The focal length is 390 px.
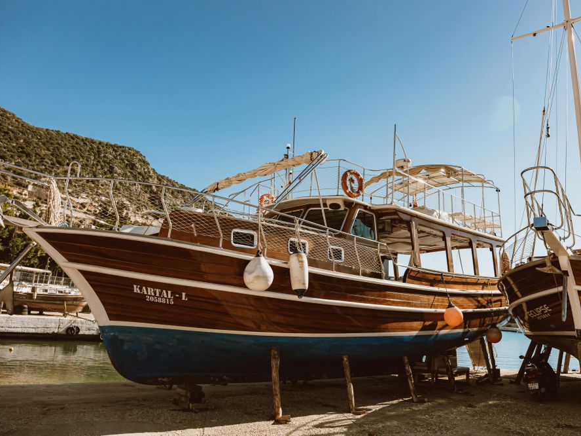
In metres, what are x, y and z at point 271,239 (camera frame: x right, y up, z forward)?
(-0.30, -0.36, 6.29)

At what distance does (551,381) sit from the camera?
313 inches

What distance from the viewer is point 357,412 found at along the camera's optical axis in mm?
6473

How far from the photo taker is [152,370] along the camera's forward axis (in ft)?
18.5

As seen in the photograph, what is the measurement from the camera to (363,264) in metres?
7.19

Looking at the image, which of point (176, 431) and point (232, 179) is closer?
point (176, 431)

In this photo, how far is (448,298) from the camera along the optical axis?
27.0ft

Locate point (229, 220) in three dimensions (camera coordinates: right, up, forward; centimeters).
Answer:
(-97, -4, 616)

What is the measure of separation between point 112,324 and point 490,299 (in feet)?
28.9

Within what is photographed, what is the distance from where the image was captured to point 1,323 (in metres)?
17.7

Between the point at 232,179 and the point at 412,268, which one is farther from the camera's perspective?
the point at 232,179

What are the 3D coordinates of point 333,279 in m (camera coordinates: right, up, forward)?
(0.72, -1.04, 6.45)

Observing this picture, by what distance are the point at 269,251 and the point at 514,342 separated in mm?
63517

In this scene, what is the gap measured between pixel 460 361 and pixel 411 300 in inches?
990

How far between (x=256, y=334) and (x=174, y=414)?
173 centimetres

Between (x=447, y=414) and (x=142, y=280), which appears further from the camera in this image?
(x=447, y=414)

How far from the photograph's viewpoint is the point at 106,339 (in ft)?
17.9

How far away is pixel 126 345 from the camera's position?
5.45 m

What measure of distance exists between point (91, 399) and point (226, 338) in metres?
2.79

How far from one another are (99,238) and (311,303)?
3.31 meters

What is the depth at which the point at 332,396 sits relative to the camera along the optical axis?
796cm

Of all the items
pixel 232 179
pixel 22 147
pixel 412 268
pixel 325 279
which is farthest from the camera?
pixel 22 147

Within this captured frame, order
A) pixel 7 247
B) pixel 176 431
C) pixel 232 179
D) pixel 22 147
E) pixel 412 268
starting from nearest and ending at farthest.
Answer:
pixel 176 431 < pixel 412 268 < pixel 232 179 < pixel 7 247 < pixel 22 147
